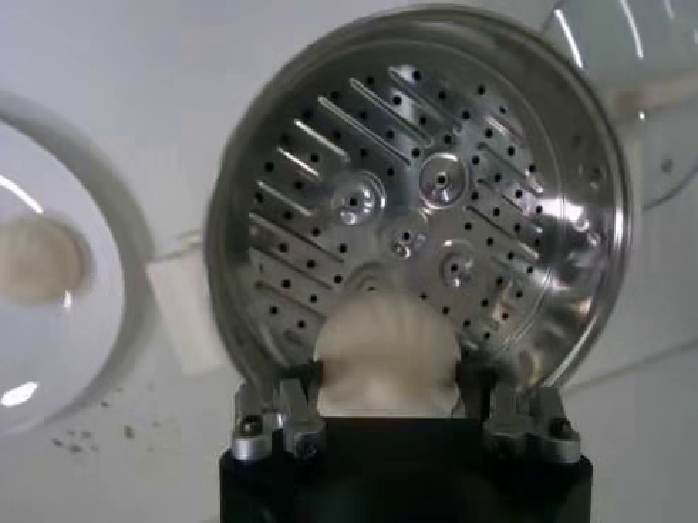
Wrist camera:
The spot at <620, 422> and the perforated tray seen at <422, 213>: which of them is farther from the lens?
The spot at <620, 422>, it's more distant.
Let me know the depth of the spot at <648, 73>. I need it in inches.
21.1 in.
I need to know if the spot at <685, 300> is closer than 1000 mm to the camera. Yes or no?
yes
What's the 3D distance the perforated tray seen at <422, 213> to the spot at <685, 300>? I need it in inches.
Best guess: 19.1 in.
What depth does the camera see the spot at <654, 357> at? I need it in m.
0.626 m.
